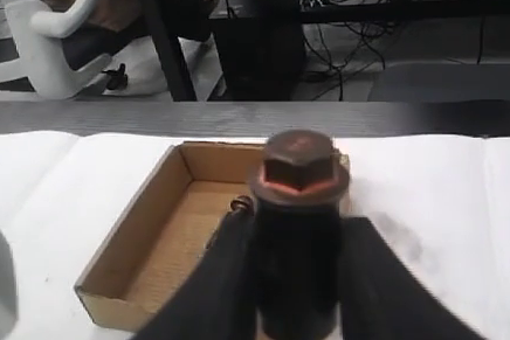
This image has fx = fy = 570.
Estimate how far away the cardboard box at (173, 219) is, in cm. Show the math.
Physical size: about 16.6 cm
Edges: (96, 323), (229, 144)
Size in the image = sqrt((229 - 96)^2 + (323 - 144)^2) = 223 px
Depth = focal length * physical size / size in the image = 570 * 16.6 / 223 = 42.4 cm
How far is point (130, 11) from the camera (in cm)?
155.8
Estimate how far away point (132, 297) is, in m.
0.412
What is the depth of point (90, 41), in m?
1.521
